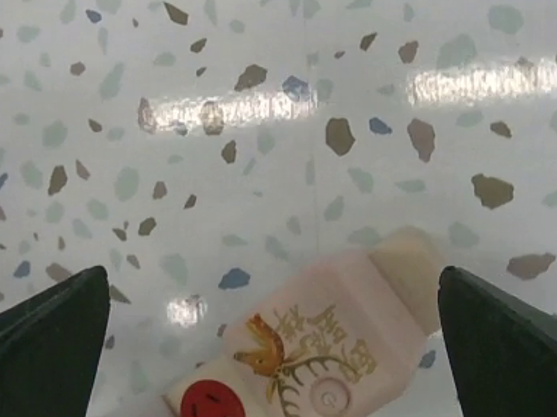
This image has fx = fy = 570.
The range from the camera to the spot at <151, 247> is thirty-three centimetres.
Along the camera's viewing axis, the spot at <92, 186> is thirty-four centimetres out.
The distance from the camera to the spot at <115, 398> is thirty-five centimetres.
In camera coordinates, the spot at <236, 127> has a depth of thirty-one centimetres.
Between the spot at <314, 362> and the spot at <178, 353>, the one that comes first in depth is the spot at <314, 362>.
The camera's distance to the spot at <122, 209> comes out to thirty-three centimetres.
